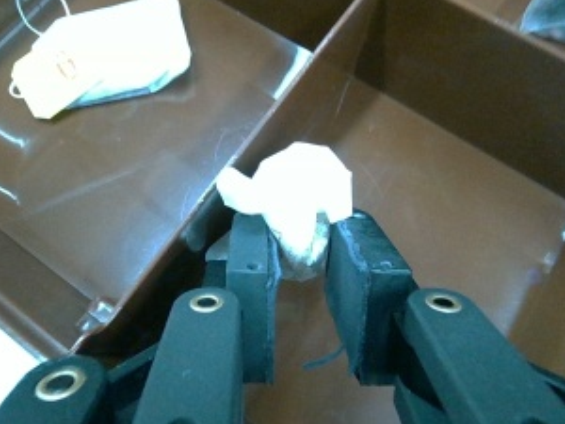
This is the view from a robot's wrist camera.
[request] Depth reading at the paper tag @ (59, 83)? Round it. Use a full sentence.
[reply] The camera is separated from the paper tag @ (59, 83) by 0.14 meters.
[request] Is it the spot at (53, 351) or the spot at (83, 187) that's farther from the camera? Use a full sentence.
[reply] Between the spot at (53, 351) and the spot at (83, 187), the more distant from the lens is the spot at (83, 187).
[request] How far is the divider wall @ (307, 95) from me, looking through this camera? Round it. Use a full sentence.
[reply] The divider wall @ (307, 95) lies at roughly 0.12 meters from the camera.
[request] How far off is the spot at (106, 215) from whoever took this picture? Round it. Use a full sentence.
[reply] Seen from the camera, the spot at (106, 215) lies at a depth of 0.14 meters.
